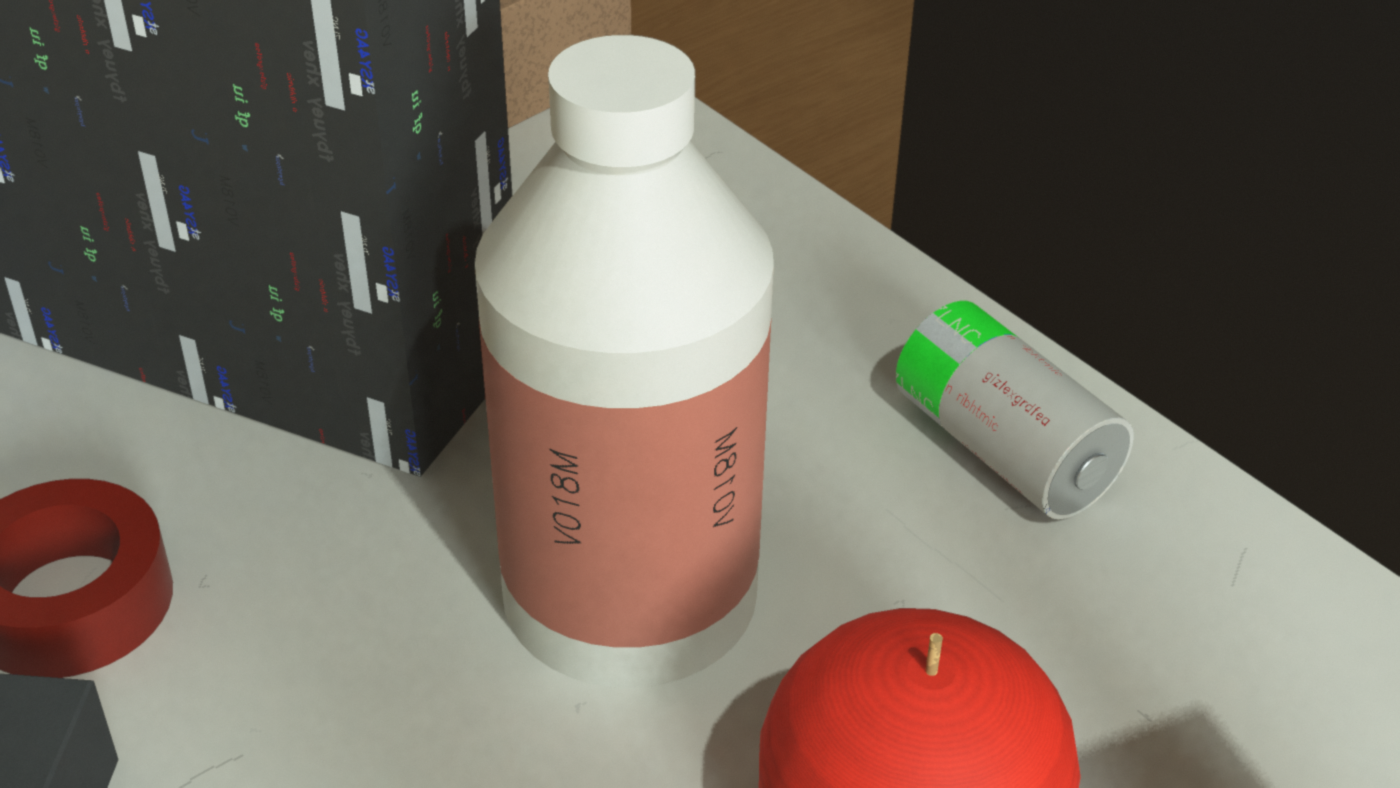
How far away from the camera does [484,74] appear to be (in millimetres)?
475

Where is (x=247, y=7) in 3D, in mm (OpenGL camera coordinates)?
(-105, 90, -428)

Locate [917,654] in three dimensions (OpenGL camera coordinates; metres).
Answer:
(0.045, -0.054, -0.381)

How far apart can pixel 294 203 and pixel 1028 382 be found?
0.198 m

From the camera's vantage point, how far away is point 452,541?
491mm

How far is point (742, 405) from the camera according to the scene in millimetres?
411

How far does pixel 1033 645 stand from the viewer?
0.467m

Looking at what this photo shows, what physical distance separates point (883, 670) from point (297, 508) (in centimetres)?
19.2

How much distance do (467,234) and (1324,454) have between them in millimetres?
456

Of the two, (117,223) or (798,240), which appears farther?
(798,240)

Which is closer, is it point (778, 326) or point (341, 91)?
point (341, 91)

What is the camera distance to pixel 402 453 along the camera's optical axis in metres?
0.505

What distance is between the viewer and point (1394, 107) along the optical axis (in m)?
0.695

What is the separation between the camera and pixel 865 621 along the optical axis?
396 millimetres

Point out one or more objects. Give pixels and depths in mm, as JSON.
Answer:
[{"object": "battery", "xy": [1014, 409], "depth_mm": 491}]

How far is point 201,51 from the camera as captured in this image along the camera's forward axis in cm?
44.3

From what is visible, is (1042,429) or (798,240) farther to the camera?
(798,240)

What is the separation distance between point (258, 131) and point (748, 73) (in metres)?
1.961
